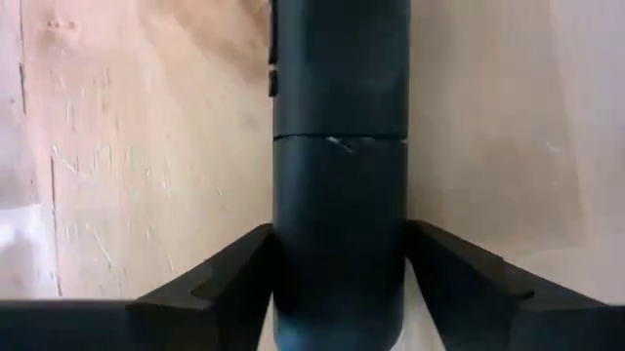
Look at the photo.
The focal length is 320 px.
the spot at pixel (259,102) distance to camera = 10.0 centimetres
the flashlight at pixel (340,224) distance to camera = 8.3 centimetres
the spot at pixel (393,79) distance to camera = 8.4 centimetres
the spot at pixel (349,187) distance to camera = 8.3 centimetres
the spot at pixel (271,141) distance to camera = 10.1 centimetres
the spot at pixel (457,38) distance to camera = 9.9 centimetres
